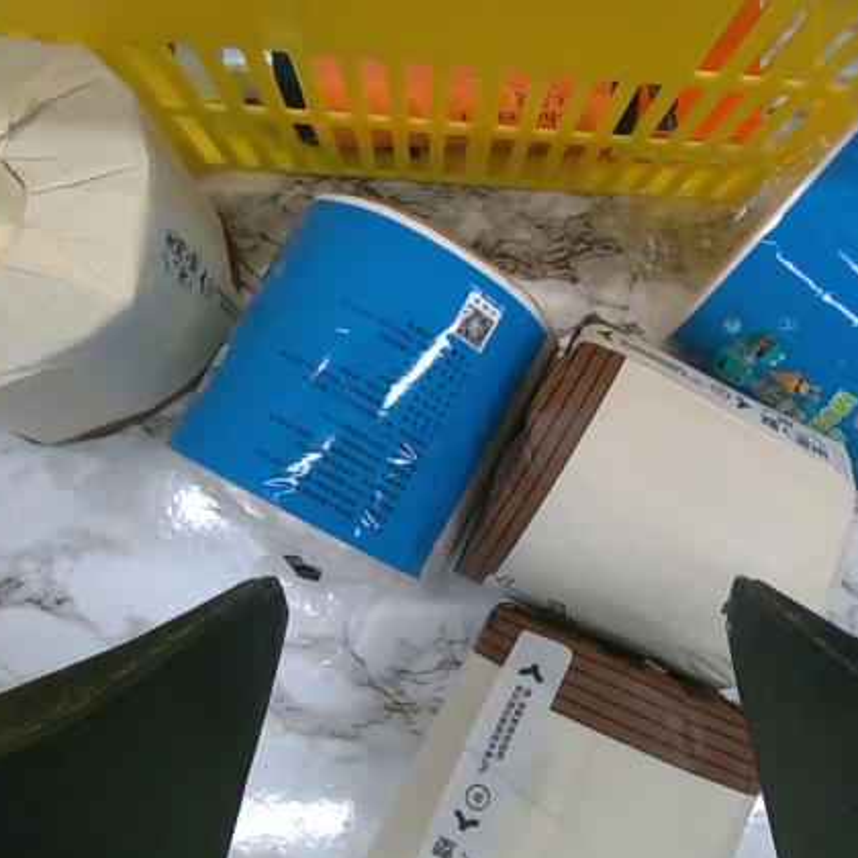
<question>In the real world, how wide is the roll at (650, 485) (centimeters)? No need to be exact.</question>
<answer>Maybe 11 centimetres.</answer>
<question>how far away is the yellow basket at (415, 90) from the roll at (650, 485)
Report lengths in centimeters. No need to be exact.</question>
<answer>approx 16 centimetres</answer>
